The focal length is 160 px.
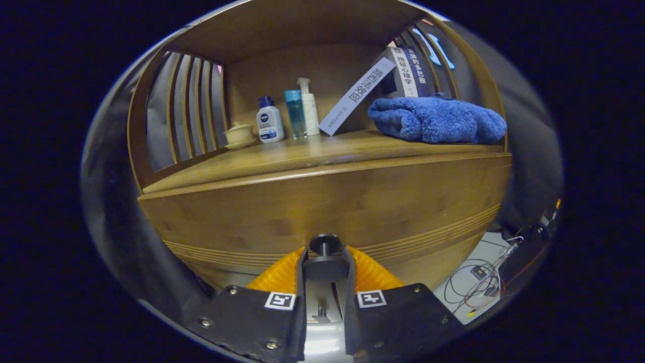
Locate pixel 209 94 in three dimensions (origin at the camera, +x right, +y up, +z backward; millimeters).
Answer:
(-319, 291, -286)

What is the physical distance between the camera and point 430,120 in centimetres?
12.1

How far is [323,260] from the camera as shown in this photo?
0.343 ft

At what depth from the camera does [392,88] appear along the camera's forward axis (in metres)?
0.293

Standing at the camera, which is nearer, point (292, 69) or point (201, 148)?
point (201, 148)

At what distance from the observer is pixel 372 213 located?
13.3 centimetres

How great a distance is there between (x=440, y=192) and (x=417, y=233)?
0.053 metres

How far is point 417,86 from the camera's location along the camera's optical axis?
0.246 m

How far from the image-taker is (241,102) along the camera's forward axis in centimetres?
38.5

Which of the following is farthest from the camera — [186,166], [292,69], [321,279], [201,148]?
[292,69]

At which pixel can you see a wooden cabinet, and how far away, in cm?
(322,206), 12.8 cm

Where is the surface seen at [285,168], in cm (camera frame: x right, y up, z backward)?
(-3.2, 1.8, -12.7)

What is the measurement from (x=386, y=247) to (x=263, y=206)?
0.397 ft

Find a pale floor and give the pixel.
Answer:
[495,251]

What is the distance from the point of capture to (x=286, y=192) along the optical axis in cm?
12.2

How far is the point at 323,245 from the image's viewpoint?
0.434 feet

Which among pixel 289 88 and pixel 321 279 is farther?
pixel 289 88

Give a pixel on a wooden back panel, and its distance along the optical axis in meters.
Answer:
[312, 70], 0.360 meters

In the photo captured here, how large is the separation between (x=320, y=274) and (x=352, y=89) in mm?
332

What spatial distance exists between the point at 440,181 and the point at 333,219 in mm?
106
